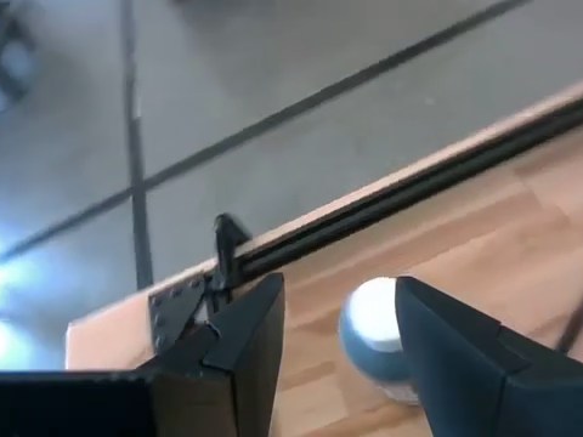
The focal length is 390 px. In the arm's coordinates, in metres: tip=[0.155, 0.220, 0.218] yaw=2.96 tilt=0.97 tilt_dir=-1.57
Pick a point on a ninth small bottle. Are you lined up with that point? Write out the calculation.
Ninth small bottle: pixel (380, 330)
Spot straight below the gripper: (386, 384)
Error right in the picture ≈ 0.001 m
Error up in the picture ≈ 0.021 m
Picture right, in the arm's axes = (cos(yaw), sin(yaw)) = (cos(2.96), sin(2.96)) = (-0.984, 0.181)
Picture up, in the arm's axes = (-sin(yaw), cos(yaw)) = (-0.181, -0.984)
Move = error right · picture right + error up · picture up = 0.001 · (-0.984, 0.181) + 0.021 · (-0.181, -0.984) = (-0.005, -0.020) m
New position = tip + move = (0.155, 0.220) + (-0.005, -0.020) = (0.150, 0.200) m
Distance to move = √((-0.005)² + (-0.020)²) = 0.021 m
Lined up (within 0.02 m)? 0.021 ≥ 0.02, so no
